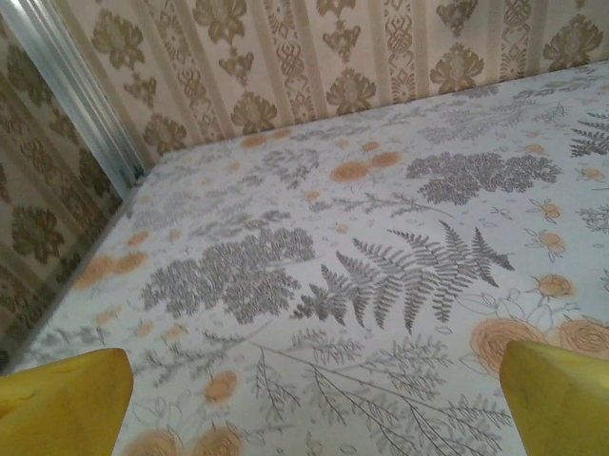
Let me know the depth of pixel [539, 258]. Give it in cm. It's roughly 25.4cm from the lens.
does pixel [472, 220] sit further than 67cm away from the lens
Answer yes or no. no
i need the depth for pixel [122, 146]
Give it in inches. I'd estimate 21.8in.
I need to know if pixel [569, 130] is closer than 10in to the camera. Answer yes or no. no
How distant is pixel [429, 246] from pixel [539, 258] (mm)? roughly 74mm
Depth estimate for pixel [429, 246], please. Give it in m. Roughly 0.287m from the viewpoint.
